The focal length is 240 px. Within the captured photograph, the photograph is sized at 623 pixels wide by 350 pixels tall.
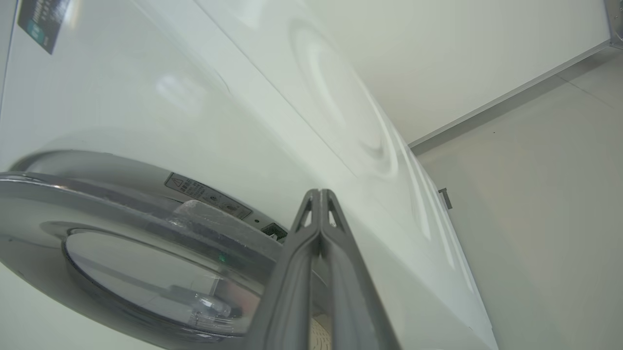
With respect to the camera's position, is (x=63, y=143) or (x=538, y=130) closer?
(x=63, y=143)

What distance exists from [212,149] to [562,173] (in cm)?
75.1

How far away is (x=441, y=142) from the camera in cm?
88.6

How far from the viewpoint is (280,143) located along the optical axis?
15.8cm

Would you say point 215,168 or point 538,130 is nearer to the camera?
point 215,168

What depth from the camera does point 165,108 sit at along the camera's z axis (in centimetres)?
13.9

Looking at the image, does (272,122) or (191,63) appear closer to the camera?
(191,63)

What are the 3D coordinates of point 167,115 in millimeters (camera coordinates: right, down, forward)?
(-84, -45, 141)

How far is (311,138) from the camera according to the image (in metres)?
0.190

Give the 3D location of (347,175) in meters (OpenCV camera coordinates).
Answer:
(0.032, -0.015, 0.214)

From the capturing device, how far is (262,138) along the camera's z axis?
154 mm

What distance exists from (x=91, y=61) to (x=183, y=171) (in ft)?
0.242

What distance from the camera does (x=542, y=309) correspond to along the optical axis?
0.411 metres

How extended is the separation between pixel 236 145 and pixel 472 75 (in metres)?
0.784

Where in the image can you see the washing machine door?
(146, 272)

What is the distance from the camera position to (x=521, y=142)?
66.3 centimetres

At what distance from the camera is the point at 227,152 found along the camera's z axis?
15.8 centimetres

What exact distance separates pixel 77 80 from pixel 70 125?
2.9cm
